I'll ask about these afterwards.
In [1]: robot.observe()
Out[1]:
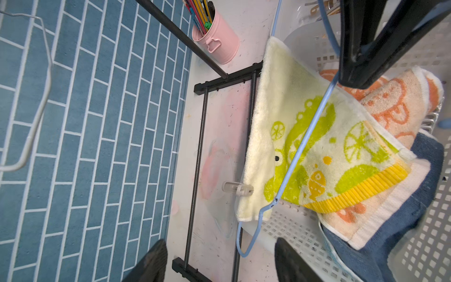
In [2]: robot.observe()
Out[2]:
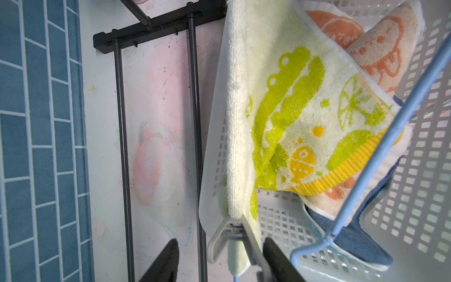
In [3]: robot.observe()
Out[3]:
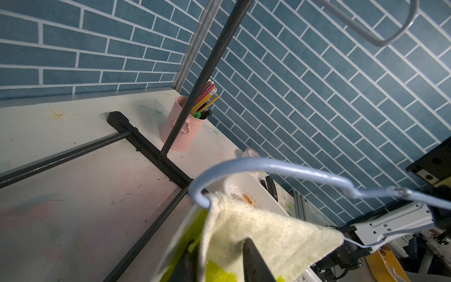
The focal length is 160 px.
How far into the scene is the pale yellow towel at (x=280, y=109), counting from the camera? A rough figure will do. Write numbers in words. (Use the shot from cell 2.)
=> one hundred ninety-five millimetres
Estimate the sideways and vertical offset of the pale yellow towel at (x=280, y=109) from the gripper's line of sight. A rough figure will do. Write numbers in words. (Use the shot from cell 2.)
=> seventy-four millimetres right, then forty-three millimetres up
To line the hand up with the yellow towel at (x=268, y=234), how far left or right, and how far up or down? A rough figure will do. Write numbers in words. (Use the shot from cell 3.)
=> twenty-nine millimetres right, then one millimetre up
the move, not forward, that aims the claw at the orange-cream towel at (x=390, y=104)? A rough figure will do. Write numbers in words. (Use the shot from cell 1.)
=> two hundred nineteen millimetres right, then forty-six millimetres up
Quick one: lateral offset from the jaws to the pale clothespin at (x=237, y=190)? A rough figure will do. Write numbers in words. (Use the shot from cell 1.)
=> twenty-seven millimetres right
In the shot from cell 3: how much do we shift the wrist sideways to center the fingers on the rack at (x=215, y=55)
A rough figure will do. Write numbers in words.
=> nine millimetres left
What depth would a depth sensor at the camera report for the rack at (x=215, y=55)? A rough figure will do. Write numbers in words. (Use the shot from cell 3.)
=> two hundred sixty-four millimetres
